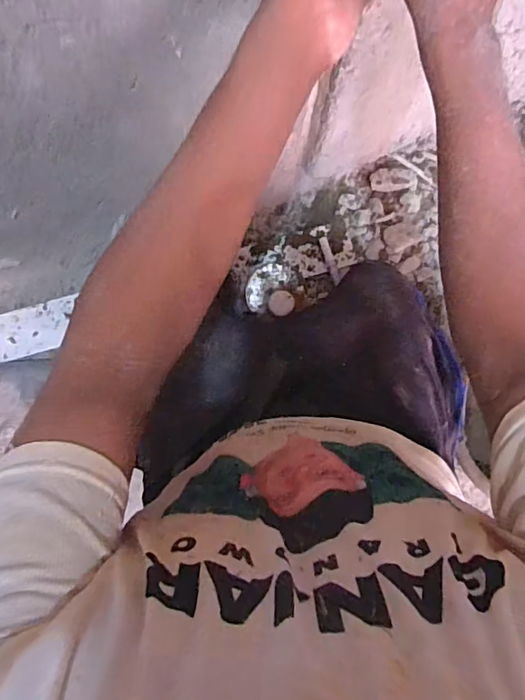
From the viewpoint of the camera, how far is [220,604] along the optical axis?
0.252 meters

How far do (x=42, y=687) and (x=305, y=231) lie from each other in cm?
82.6

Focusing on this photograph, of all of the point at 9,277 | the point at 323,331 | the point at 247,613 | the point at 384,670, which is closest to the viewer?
the point at 384,670

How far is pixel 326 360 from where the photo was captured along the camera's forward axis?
2.321ft

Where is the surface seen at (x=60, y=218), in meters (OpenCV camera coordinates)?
(-0.278, -0.181, 0.725)

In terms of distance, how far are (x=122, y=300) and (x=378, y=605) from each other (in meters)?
0.236

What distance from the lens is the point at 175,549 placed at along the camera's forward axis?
0.938ft

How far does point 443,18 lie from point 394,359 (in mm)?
454

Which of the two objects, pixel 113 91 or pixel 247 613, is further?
pixel 113 91

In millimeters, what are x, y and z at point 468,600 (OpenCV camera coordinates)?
(99, 119, 249)

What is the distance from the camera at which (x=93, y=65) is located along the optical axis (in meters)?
0.456

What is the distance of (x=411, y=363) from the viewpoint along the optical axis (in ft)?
2.266

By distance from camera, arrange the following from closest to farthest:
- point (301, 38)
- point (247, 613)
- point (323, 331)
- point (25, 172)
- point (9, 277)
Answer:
point (247, 613) < point (301, 38) < point (25, 172) < point (323, 331) < point (9, 277)

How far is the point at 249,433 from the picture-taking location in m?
0.515

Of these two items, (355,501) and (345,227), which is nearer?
(355,501)

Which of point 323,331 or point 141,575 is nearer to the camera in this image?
point 141,575

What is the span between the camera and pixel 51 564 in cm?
25.4

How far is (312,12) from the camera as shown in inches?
12.25

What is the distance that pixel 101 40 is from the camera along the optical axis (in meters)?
0.431

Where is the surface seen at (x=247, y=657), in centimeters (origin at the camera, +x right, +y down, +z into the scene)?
(-0.6, 13.0, 22.6)

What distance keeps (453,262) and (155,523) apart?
268 mm

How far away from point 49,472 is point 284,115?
10.23 inches

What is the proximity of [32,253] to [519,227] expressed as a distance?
696 mm
